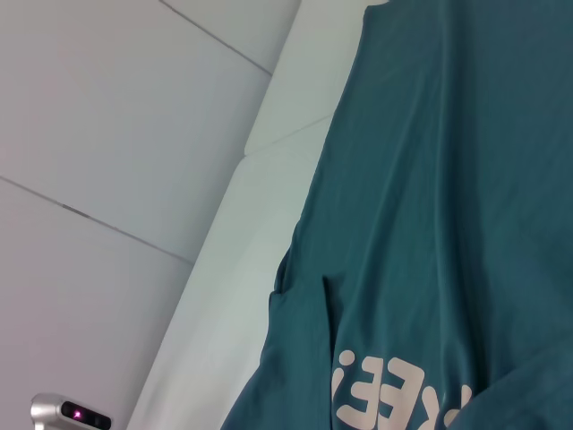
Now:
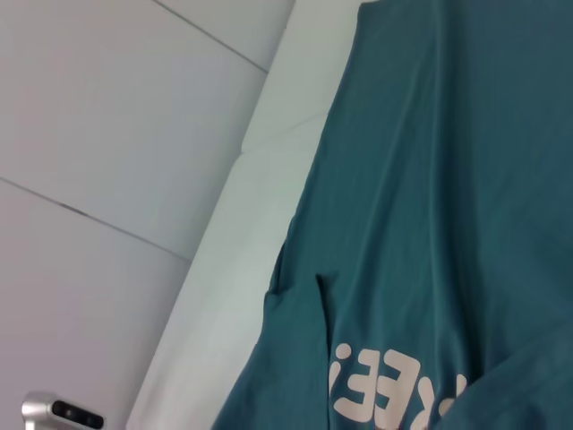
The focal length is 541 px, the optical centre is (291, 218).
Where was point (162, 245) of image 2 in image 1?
[165, 246]
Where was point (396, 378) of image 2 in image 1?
[400, 387]
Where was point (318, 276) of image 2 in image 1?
[324, 277]
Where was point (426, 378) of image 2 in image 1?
[430, 387]
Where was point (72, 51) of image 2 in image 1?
[76, 52]
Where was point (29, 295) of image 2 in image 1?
[31, 295]
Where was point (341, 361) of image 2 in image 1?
[344, 368]
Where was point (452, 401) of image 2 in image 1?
[457, 412]
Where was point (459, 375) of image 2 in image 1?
[464, 386]
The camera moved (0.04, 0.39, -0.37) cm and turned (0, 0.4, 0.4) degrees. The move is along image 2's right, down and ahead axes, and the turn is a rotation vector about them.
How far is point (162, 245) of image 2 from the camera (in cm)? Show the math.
Match in image 1: (165, 246)
Lens distortion: small
With the camera's turn undone = (165, 246) rotated by (0, -0.4, -0.4) degrees = (161, 247)
Parallax in y = 247 − 245 = 2 px, too small to triangulate
Depth by eye ≈ 101.1 cm
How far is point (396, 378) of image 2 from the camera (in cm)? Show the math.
Match in image 1: (400, 387)
Lens distortion: small
With the camera's turn undone = (400, 387) rotated by (0, -0.4, -0.4) degrees = (397, 386)
Parallax in y = 386 − 378 = 8 px, too small to triangulate
Depth by eye ≈ 38.6 cm
